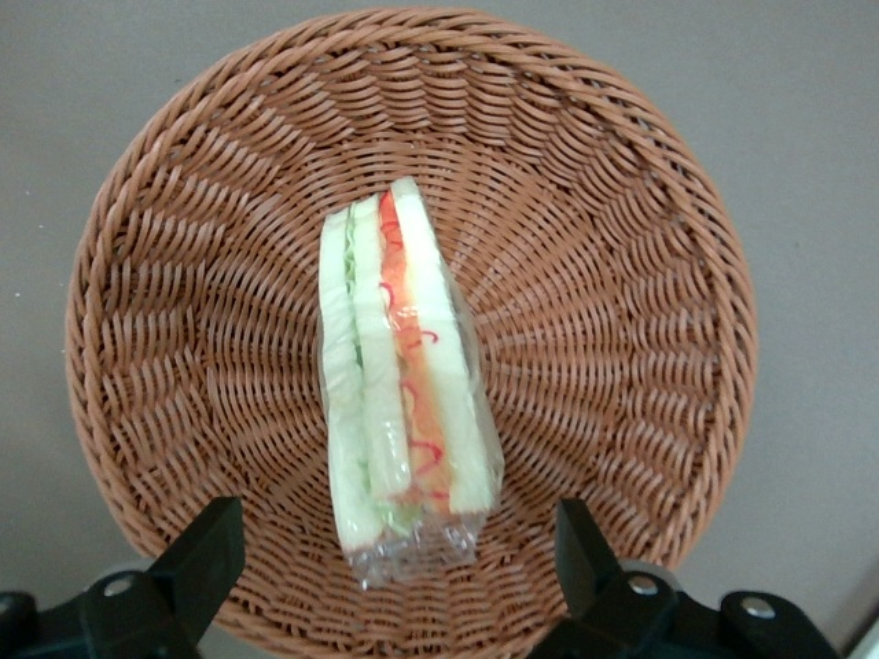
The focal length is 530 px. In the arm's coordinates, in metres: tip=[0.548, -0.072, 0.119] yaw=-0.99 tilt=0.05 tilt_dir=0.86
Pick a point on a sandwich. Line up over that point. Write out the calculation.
Sandwich: pixel (400, 383)
Spot straight below the gripper: (403, 507)
Offset right in the image ≈ -0.002 m
Offset up in the image ≈ 0.036 m
Image right, in the arm's axes = (cos(yaw), sin(yaw)) = (cos(-0.99), sin(-0.99)) = (0.549, -0.836)
Image up, in the arm's axes = (-sin(yaw), cos(yaw)) = (0.836, 0.549)
Move = offset right × image right + offset up × image up = -0.002 × (0.549, -0.836) + 0.036 × (0.836, 0.549) = (0.029, 0.021) m
Goal = tip + move = (0.548, -0.072) + (0.029, 0.021) = (0.577, -0.051) m
Length of the move = √(0.029² + 0.021²) = 0.036 m
Lined up before moving (within 0.02 m)? 0.036 ≥ 0.02, so no
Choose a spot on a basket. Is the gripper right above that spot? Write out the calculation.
Basket: pixel (617, 317)
Spot straight below the gripper: (403, 507)
Offset right in the image ≈ 0.098 m
Offset up in the image ≈ 0.048 m
Image right, in the arm's axes = (cos(yaw), sin(yaw)) = (cos(-0.99), sin(-0.99)) = (0.549, -0.836)
Image up, in the arm's axes = (-sin(yaw), cos(yaw)) = (0.836, 0.549)
Move = offset right × image right + offset up × image up = 0.098 × (0.549, -0.836) + 0.048 × (0.836, 0.549) = (0.094, -0.056) m
Goal = tip + move = (0.548, -0.072) + (0.094, -0.056) = (0.642, -0.128) m
Length of the move = √(0.094² + (-0.056)²) = 0.109 m
Lined up (within 0.02 m)? 0.109 ≥ 0.02, so no
